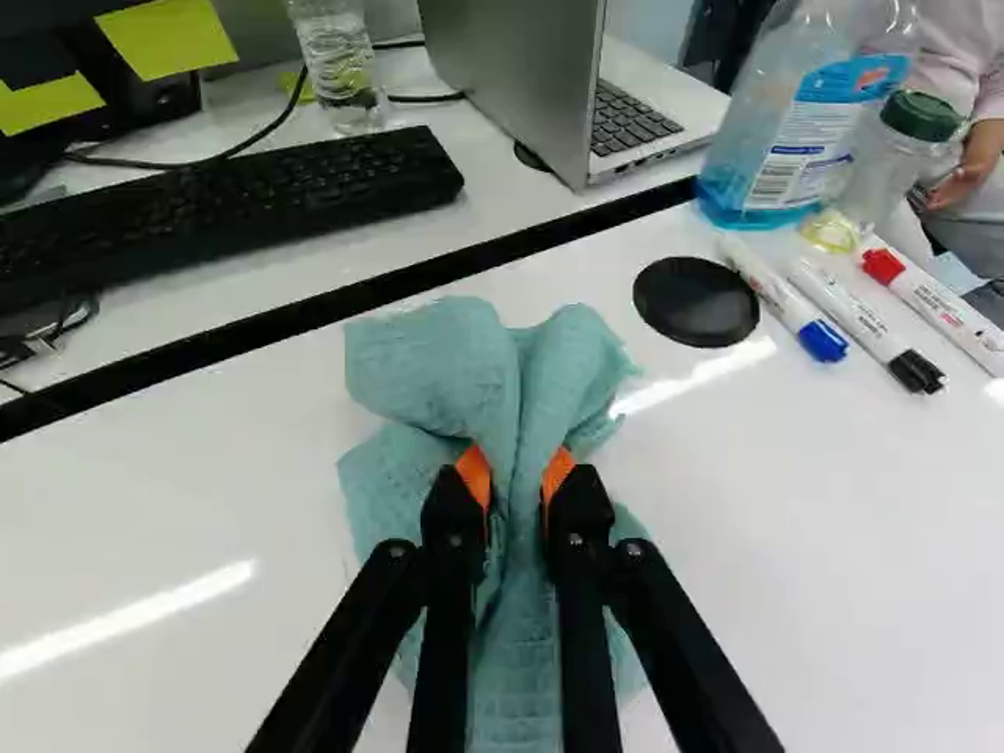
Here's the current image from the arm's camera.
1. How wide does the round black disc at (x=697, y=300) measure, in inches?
3.6 in.
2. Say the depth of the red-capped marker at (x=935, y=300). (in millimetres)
256 mm.
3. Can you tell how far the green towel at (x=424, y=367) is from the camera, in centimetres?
17.9 cm.
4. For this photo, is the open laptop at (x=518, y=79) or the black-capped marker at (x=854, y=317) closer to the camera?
The black-capped marker.
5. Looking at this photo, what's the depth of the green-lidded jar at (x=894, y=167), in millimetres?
248 mm.
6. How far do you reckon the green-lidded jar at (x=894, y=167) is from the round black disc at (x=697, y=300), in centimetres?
15.7 cm.
